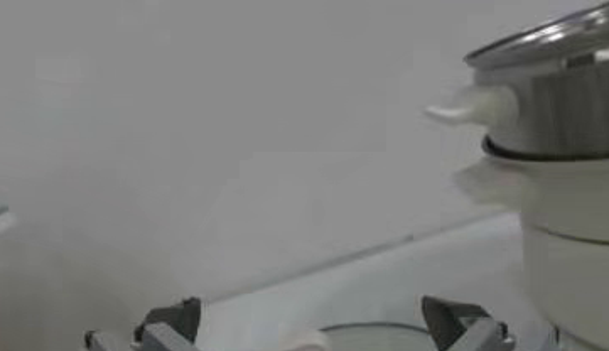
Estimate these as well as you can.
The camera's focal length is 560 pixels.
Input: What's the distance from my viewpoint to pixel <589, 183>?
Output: about 339 mm
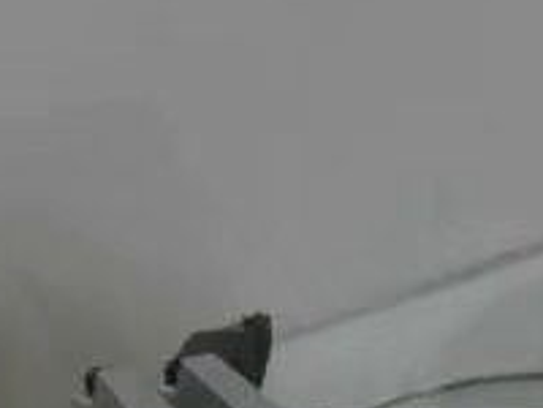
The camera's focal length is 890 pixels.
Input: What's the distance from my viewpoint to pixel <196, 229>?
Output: about 782 mm
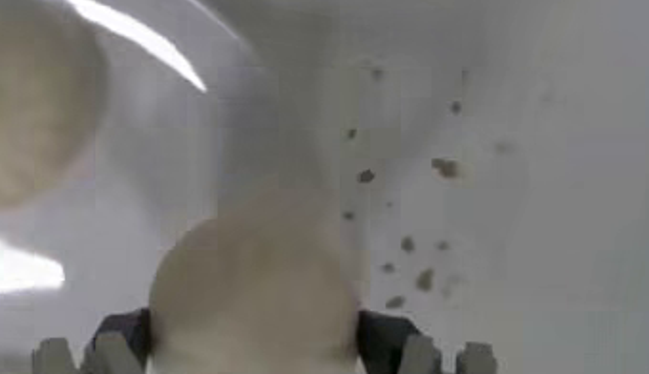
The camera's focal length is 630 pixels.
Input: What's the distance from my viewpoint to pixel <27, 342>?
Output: about 299 mm
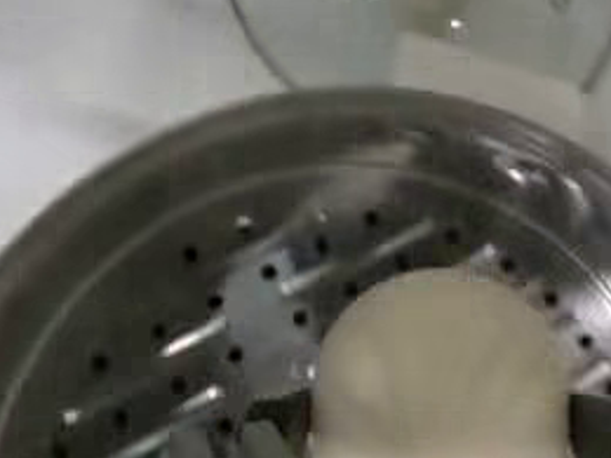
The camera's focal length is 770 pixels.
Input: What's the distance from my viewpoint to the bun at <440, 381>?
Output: about 216 mm
